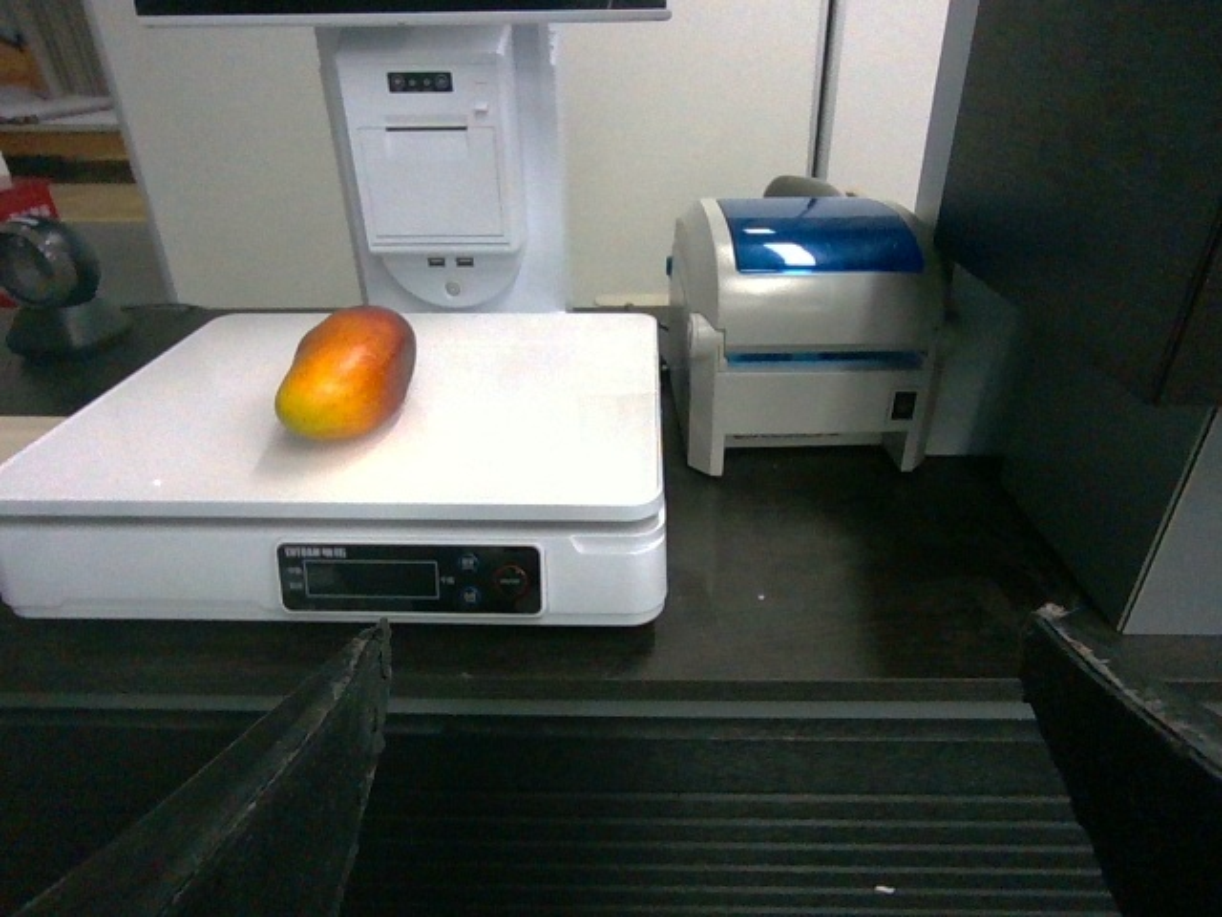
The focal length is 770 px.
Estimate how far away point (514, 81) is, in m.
0.582
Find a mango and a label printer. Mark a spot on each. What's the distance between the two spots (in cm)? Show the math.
Mango: pixel (346, 373), depth ≈ 40.4 cm
Label printer: pixel (812, 325), depth ≈ 50.8 cm
Offset in the image plane ≈ 27.3 cm
Depth offset = 50.8 - 40.4 = 10.4 cm
Straight-line distance = sqrt(offset in the image plane^2 + depth offset^2) = sqrt(27.3^2 + 10.4^2) = 29.2 cm
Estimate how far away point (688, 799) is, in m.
0.429
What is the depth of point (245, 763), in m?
0.076
